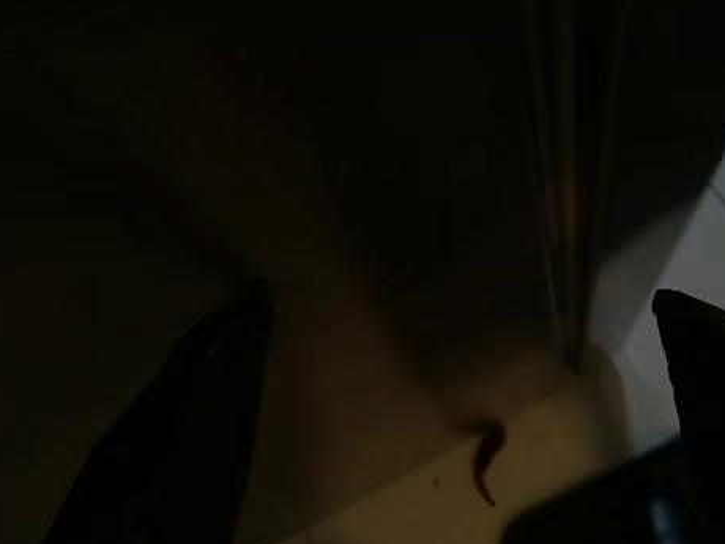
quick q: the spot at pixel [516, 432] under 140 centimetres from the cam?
Yes.
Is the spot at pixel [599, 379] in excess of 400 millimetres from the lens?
Yes.
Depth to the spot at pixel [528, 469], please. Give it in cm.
That's 67.4 centimetres.
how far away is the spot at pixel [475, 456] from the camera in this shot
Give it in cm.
I'd say 69.5 centimetres.
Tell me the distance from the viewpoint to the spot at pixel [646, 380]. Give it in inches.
It's about 25.8 inches away.
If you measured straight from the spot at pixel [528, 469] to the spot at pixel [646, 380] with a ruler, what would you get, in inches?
About 6.2 inches.
